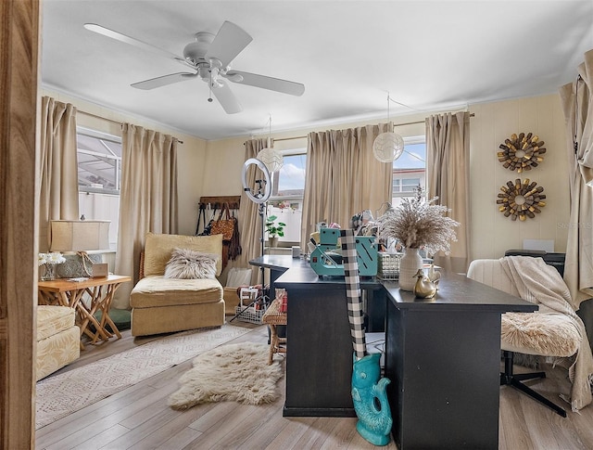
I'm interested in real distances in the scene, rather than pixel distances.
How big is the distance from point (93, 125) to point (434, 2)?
11.9 ft

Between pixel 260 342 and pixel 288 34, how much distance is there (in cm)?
259

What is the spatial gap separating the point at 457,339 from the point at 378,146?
2.31 metres

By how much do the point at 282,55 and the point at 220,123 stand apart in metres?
2.05

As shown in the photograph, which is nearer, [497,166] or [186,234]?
[497,166]

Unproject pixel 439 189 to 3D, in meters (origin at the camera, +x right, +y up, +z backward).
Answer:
(1.52, 0.37, -3.53)

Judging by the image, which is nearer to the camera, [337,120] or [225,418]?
[225,418]

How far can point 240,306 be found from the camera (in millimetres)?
4035

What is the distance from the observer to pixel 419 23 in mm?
2219

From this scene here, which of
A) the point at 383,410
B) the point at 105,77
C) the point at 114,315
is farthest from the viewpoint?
the point at 114,315

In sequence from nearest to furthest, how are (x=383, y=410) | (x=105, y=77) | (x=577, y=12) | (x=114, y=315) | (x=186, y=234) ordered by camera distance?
(x=383, y=410)
(x=577, y=12)
(x=105, y=77)
(x=114, y=315)
(x=186, y=234)

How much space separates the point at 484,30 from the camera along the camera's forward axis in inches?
89.3

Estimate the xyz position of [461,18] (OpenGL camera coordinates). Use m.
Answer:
(1.07, 1.33, -2.15)

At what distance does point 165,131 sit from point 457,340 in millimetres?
4412

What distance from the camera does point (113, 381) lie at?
232 centimetres

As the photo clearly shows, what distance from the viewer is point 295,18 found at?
7.16 ft

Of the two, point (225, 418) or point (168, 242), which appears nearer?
point (225, 418)

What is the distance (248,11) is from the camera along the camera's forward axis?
2.13 m

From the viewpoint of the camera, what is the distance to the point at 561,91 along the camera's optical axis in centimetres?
290

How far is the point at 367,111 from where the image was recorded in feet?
12.7

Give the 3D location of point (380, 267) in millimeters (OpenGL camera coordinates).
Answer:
(509, -259, -2025)

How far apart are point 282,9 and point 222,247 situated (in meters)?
3.36

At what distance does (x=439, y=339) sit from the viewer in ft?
5.10
